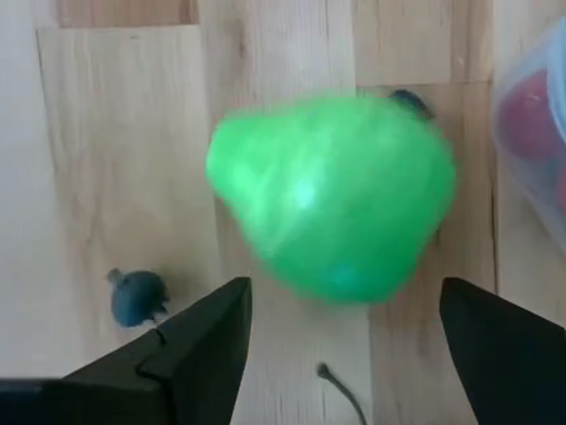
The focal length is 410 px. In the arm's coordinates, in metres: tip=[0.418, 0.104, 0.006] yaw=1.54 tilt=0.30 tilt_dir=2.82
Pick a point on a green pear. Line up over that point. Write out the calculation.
Green pear: at (334, 197)
Where the gripper would land: (347, 287)
Gap right in the picture ≈ -0.008 m
Gap up in the picture ≈ 0.027 m
Picture right, in the arm's axes = (cos(yaw), sin(yaw)) = (cos(1.54), sin(1.54)) = (0.031, 1.000)
Picture up, in the arm's axes = (-sin(yaw), cos(yaw)) = (-1.000, 0.031)
Move = gap right × picture right + gap up × picture up = -0.008 × (0.031, 1.000) + 0.027 × (-1.000, 0.031) = (-0.027, -0.007) m
New position = tip + move = (0.418, 0.104) + (-0.027, -0.007) = (0.391, 0.097) m
Length of the move = √((-0.027)² + (-0.007)²) = 0.028 m
Lined up to begin with (within 0.02 m)? 0.028 ≥ 0.02, so no
